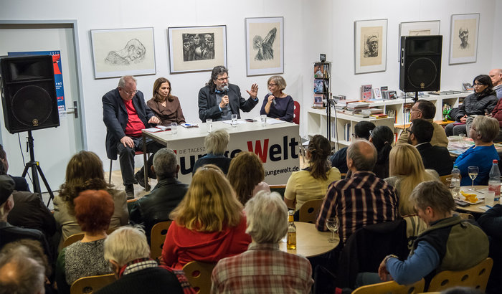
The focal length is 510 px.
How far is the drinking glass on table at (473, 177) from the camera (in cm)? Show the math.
Opposite edges: (473, 166), (473, 190)
Real size: about 21.4 cm
Size in pixels = 190 - 166 = 24 px
Depth = focal length * real size / size in pixels = 510 * 21.4 / 24 = 454.8 cm
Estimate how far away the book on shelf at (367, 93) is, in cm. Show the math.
Opposite edges: (366, 84), (366, 99)
Real size: about 28.1 cm
Size in pixels = 99 - 84 = 15 px
Depth = focal length * real size / size in pixels = 510 * 28.1 / 15 = 955.4 cm
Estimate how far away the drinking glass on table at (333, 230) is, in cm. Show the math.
Opposite edges: (332, 218), (332, 243)
Real size: about 16.0 cm
Size in pixels = 243 - 218 = 25 px
Depth = focal length * real size / size in pixels = 510 * 16.0 / 25 = 326.4 cm
